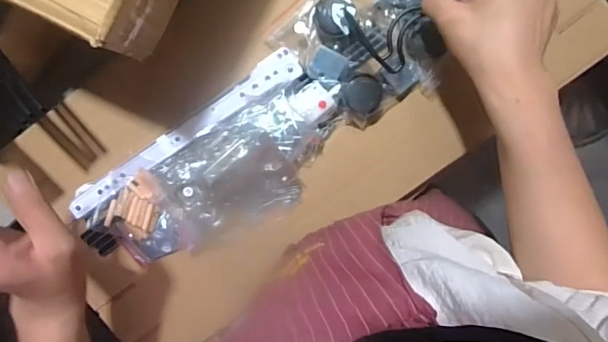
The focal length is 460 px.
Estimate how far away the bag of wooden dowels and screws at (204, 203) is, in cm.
50.6
